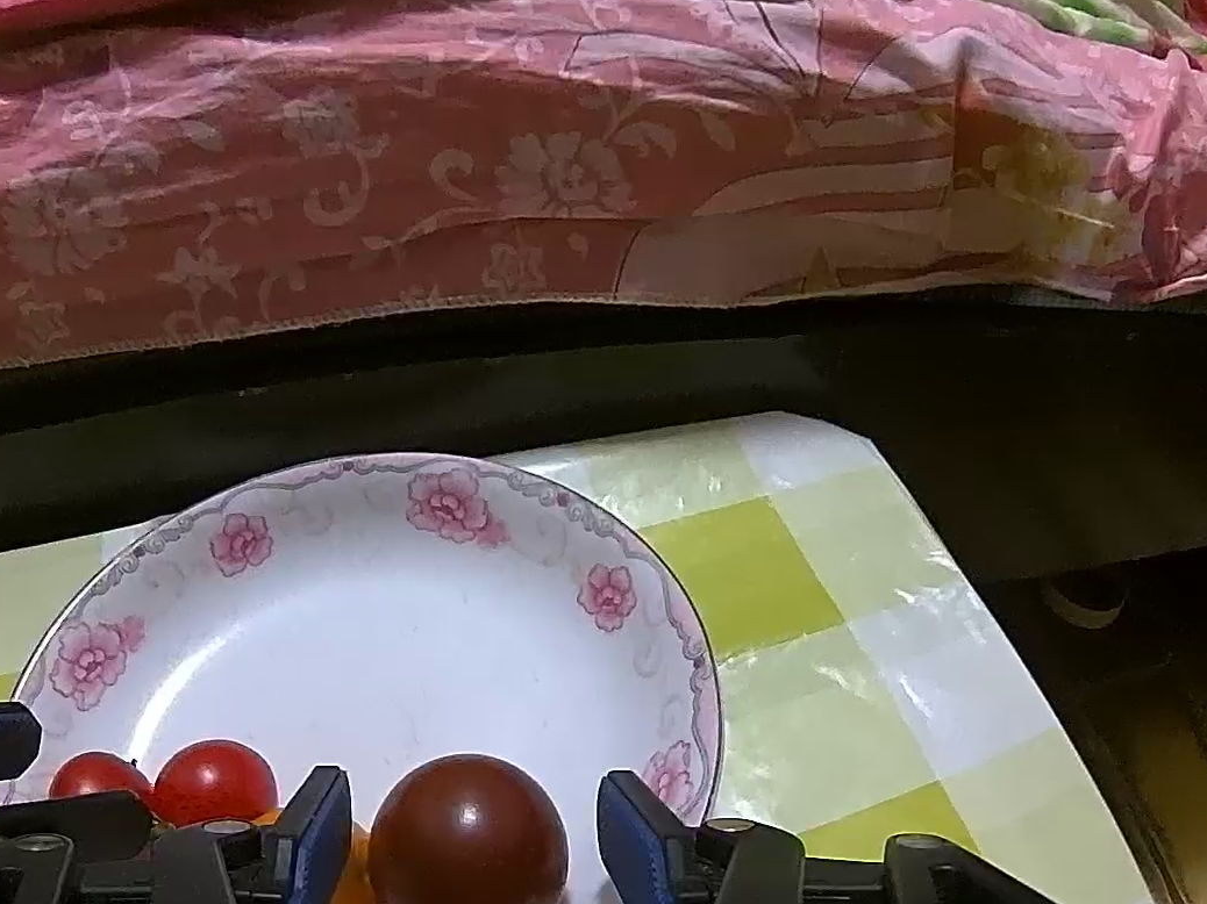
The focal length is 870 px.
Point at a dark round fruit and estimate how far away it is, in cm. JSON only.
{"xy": [468, 844], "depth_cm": 15.9}
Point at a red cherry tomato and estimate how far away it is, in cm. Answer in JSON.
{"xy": [209, 780], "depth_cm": 18.7}
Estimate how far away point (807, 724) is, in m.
0.22
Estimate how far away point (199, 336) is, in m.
0.27
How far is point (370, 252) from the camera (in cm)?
26.3
